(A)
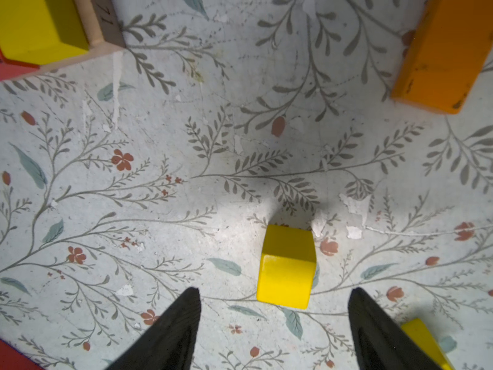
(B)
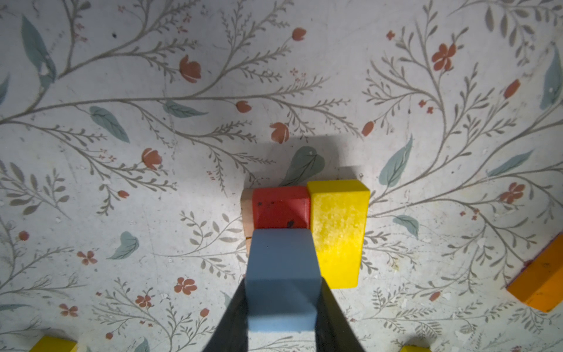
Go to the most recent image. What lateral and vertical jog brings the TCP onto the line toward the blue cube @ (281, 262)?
1 millimetre right; 20 millimetres up
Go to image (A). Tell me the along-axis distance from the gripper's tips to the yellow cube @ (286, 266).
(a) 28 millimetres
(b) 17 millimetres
b
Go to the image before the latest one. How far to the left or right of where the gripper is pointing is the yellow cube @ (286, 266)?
7 millimetres right
